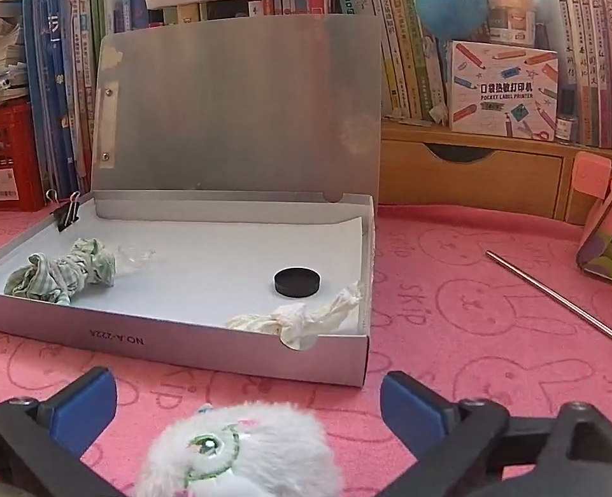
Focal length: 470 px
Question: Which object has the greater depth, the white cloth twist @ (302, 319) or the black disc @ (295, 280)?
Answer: I'd go with the black disc.

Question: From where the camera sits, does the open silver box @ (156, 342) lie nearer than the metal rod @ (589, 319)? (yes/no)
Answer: yes

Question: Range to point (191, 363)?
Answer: It's 0.265 m away.

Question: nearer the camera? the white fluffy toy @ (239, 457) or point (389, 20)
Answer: The white fluffy toy @ (239, 457).

